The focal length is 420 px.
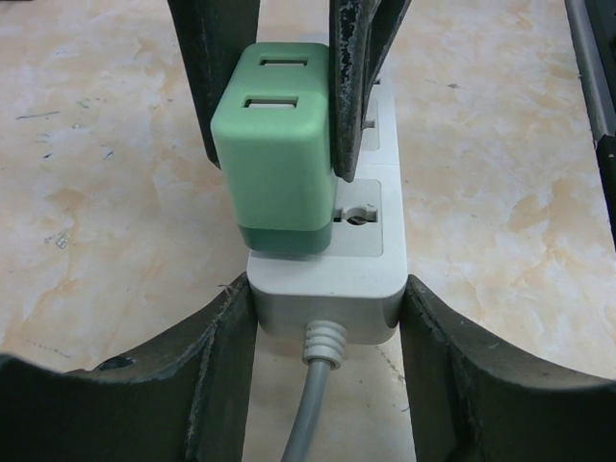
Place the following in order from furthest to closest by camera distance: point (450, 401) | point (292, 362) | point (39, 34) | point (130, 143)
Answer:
point (39, 34), point (130, 143), point (292, 362), point (450, 401)

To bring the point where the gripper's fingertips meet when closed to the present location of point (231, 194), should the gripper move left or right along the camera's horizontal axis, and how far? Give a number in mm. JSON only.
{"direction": "left", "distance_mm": 26}

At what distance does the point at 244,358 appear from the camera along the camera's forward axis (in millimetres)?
120

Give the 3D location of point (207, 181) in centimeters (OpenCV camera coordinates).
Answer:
(-5.4, -2.7, 22.7)

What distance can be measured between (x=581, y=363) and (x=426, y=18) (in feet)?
0.885

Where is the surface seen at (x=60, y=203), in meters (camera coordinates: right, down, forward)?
(-0.128, -0.014, 0.220)

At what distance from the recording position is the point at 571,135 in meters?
0.243

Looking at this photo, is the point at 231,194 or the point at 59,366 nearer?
the point at 231,194

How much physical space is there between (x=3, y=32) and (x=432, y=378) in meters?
0.377

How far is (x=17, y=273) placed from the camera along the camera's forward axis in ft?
0.645

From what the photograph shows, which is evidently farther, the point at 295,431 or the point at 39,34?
the point at 39,34

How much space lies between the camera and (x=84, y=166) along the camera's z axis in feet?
0.768

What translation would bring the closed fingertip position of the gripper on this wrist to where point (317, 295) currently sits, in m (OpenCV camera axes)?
(-0.005, -0.001, -0.031)

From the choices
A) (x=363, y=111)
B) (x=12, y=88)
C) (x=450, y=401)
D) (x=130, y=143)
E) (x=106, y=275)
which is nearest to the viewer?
(x=450, y=401)

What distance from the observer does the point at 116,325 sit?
0.593 ft

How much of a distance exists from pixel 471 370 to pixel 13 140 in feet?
0.905

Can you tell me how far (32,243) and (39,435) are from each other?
0.197m

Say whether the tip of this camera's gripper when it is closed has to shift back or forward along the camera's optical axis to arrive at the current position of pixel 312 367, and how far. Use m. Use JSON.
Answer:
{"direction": "back", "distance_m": 0.025}

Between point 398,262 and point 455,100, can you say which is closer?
point 398,262

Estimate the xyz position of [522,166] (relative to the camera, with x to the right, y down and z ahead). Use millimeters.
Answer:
(122, -37, 229)

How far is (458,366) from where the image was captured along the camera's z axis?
0.263 ft

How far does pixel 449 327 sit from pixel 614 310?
0.135m

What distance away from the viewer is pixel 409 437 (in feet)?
0.501

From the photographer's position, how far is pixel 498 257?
0.196m

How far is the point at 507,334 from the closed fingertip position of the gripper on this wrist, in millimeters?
86

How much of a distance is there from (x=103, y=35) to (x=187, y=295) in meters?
0.231

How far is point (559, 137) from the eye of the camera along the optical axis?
242 mm
